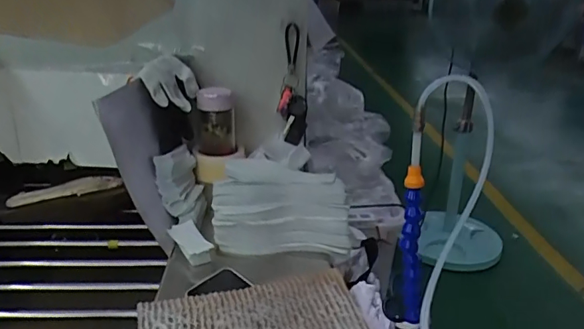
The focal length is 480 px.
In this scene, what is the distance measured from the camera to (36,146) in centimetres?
87.0

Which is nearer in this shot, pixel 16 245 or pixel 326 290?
pixel 326 290

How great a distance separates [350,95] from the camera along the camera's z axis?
6.893 feet

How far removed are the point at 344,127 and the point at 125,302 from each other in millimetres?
1366

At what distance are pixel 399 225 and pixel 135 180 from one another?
971 millimetres

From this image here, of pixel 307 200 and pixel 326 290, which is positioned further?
pixel 307 200

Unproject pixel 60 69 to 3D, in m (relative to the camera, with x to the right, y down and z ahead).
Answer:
(-0.384, -0.157, 0.796)

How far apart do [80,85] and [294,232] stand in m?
0.434

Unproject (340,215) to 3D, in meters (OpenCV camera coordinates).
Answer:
(0.075, 0.080, 0.745)

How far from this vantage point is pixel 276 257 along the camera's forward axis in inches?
29.41

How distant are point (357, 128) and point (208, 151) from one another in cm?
117.9

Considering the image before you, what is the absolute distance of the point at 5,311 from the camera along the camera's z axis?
26.54 inches

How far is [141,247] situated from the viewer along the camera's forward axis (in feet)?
2.671

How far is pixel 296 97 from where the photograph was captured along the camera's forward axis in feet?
2.794

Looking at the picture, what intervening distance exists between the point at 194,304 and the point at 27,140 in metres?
0.509

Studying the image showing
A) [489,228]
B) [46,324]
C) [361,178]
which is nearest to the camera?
[46,324]

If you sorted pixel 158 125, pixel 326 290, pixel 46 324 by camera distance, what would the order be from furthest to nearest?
pixel 158 125, pixel 46 324, pixel 326 290

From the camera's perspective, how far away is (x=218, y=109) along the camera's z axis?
2.624 feet

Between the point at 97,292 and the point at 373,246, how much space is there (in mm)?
545

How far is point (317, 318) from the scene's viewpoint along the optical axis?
1.859ft

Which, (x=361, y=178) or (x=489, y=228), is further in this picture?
(x=489, y=228)

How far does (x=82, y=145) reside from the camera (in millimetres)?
860

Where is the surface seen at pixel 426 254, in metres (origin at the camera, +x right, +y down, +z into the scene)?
(0.543, 0.363, 1.943)
